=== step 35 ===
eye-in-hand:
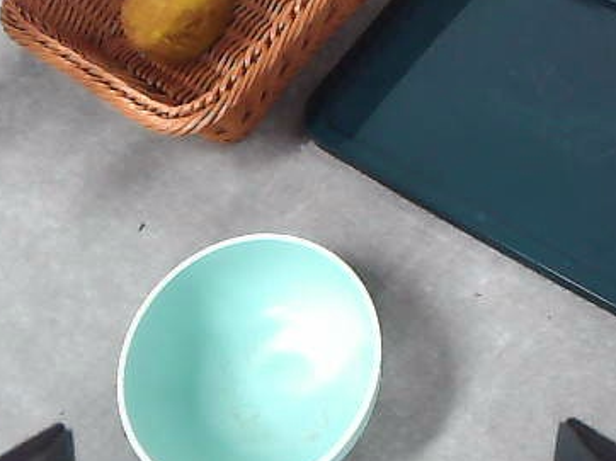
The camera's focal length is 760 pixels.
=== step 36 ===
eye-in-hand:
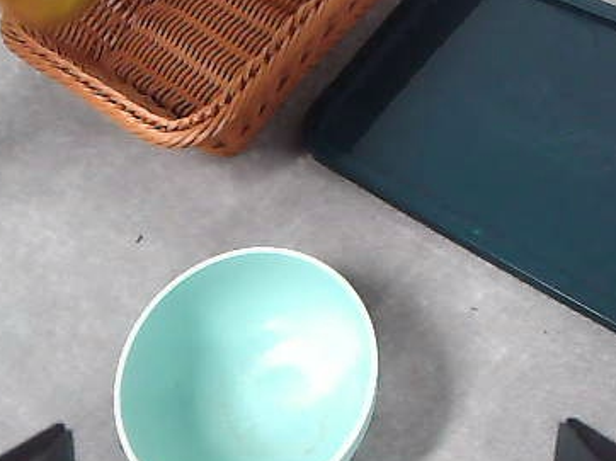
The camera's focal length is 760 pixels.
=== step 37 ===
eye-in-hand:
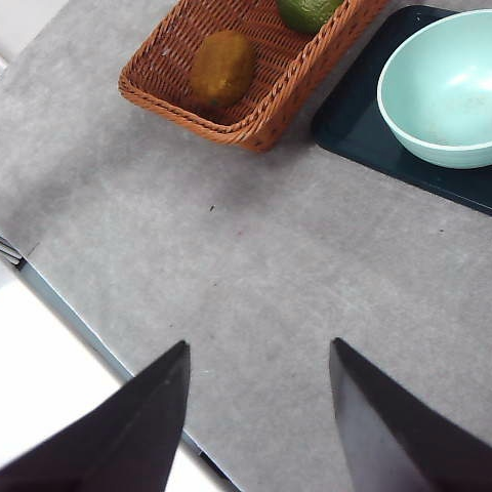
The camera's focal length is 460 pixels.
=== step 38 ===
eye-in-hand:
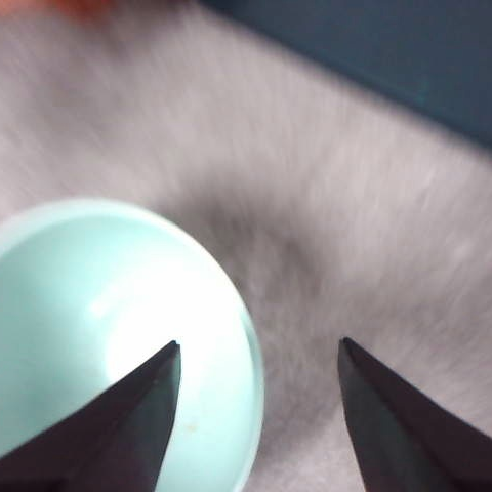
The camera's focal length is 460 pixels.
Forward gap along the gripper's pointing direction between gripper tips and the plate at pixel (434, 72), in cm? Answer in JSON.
{"result_cm": 9.6}
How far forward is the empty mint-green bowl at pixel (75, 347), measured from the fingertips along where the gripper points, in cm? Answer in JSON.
{"result_cm": 7.3}
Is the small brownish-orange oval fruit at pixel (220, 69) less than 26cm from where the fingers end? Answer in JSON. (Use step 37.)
{"result": false}
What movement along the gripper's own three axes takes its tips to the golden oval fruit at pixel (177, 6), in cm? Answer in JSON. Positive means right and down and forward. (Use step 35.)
{"right_cm": -7.9, "down_cm": -5.0, "forward_cm": 36.6}
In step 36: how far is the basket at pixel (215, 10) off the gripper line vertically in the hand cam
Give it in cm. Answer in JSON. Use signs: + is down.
{"down_cm": -4.4}
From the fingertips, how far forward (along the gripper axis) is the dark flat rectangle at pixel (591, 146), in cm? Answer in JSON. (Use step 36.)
{"result_cm": 28.5}
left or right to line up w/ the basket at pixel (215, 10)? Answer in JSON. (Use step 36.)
{"result": "left"}
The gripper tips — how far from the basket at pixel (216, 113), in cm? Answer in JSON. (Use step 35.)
{"result_cm": 29.1}
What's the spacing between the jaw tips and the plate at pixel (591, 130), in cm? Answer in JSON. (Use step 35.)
{"result_cm": 31.8}
